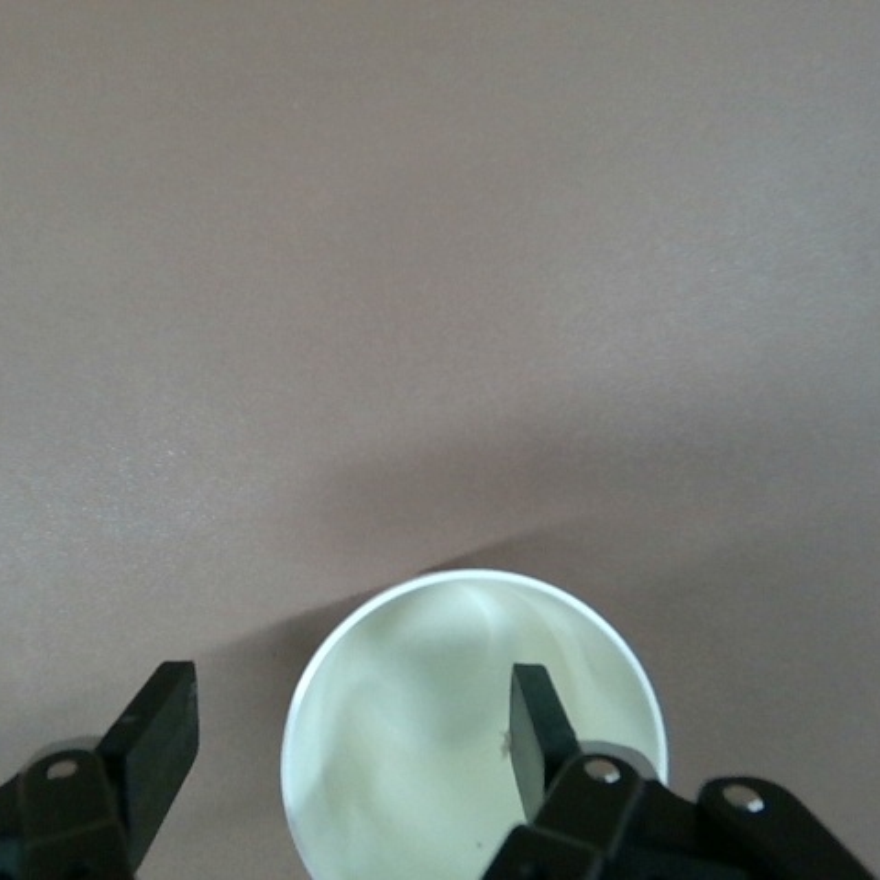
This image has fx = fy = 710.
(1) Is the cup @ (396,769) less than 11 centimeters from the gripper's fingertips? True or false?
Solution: true
